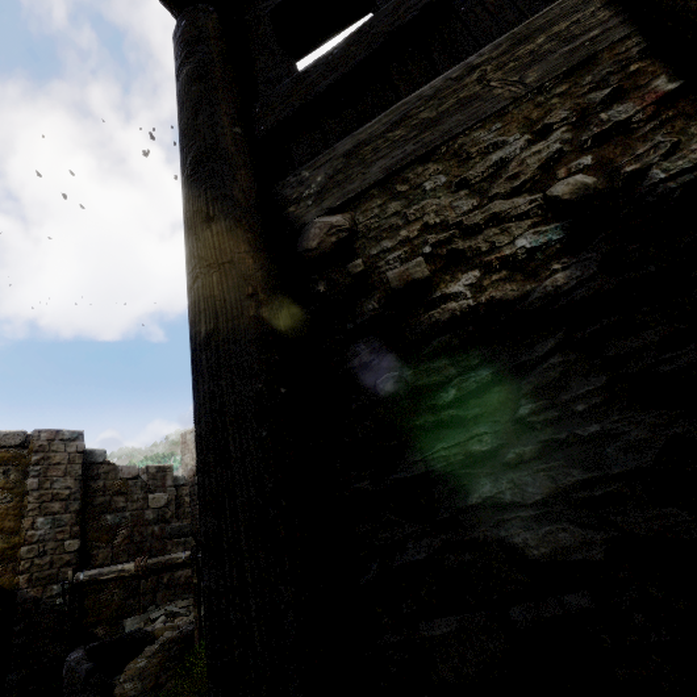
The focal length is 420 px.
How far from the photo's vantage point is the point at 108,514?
1234 centimetres

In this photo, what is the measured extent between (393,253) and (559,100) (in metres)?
1.01

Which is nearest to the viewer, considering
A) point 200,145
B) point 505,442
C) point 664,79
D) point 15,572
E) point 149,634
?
point 505,442

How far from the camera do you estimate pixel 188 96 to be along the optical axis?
282cm

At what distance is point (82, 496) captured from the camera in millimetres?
12000

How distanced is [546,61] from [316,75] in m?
1.34

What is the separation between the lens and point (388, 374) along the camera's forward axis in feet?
6.15

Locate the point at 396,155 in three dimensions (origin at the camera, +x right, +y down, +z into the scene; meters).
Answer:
(0.26, -1.04, 2.26)

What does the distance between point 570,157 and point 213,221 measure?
178 centimetres

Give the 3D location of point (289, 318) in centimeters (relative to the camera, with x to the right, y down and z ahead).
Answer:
(-32, -16, 224)

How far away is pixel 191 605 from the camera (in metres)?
12.3

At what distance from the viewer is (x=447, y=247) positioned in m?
2.02

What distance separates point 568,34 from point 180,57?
264 cm

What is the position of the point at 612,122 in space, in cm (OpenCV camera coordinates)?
(113, -97, 185)

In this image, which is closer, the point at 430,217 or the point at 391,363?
the point at 391,363

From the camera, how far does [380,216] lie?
7.33ft

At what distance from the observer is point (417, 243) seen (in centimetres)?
210

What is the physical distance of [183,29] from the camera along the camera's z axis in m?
3.17

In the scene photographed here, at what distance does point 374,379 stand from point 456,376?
37cm

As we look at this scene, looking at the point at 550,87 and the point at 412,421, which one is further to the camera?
the point at 550,87

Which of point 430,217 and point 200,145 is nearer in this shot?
point 430,217

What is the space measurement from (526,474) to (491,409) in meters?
0.27

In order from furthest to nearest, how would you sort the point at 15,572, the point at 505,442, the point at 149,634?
1. the point at 15,572
2. the point at 149,634
3. the point at 505,442
